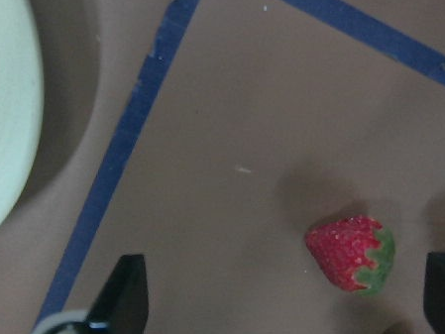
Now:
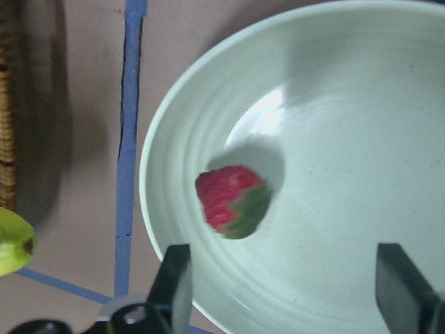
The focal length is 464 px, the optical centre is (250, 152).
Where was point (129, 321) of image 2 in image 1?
on the gripper
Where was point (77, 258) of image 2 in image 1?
out of view
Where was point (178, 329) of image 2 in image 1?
on the gripper
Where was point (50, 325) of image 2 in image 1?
on the gripper
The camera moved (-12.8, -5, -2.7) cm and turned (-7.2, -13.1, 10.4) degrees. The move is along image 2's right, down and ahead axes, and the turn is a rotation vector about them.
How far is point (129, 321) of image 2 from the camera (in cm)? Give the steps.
In image 1: it moves with the camera, so can't triangulate
Depth: about 10.3 cm
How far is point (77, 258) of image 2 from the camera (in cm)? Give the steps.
In image 1: out of view, so can't triangulate
Depth: about 29.0 cm
